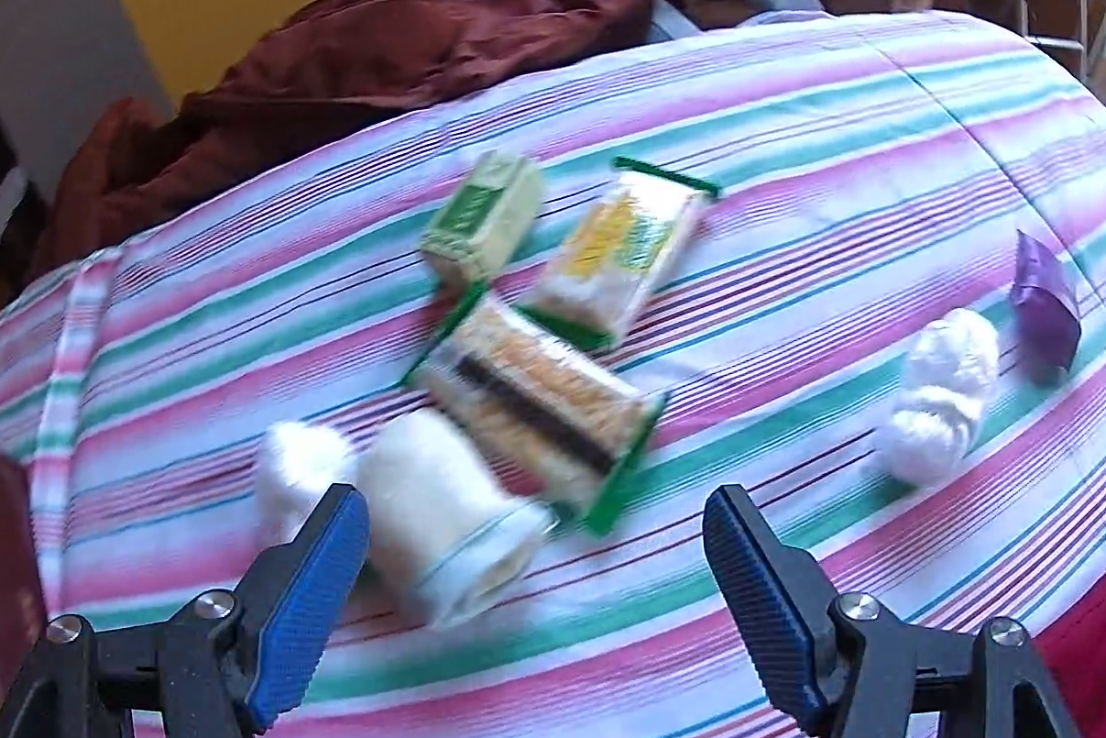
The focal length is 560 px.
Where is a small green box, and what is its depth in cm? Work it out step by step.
Location: (485, 227)
Endpoints: (440, 278), (532, 162)
Apparent size = √((532 - 440)² + (278 - 162)²) = 148 px
Real size ≈ 7.6 cm
Depth = focal length × real size / apparent size = 560 × 7.6 / 148 = 28.8 cm
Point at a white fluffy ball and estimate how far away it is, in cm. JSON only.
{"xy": [296, 473], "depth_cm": 20.9}
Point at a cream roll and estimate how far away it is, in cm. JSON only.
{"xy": [447, 513], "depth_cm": 18.1}
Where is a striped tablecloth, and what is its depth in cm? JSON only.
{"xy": [730, 706], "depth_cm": 16.1}
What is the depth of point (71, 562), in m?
0.23
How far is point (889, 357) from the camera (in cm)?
21.9
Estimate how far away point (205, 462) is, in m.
0.26
